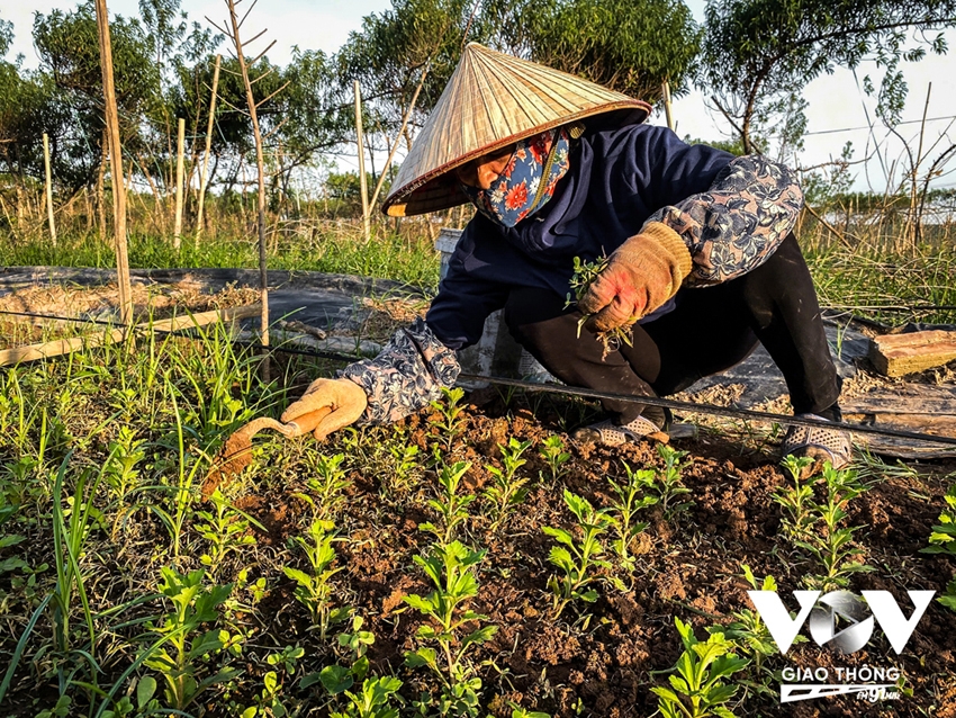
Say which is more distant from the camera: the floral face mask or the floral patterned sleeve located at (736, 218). The floral face mask.
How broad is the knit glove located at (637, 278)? Roughly 0.09 m.
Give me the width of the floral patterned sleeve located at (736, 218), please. Roughly 0.13 m.
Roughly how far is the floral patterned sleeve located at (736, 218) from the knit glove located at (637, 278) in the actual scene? Roughly 0.19 m.
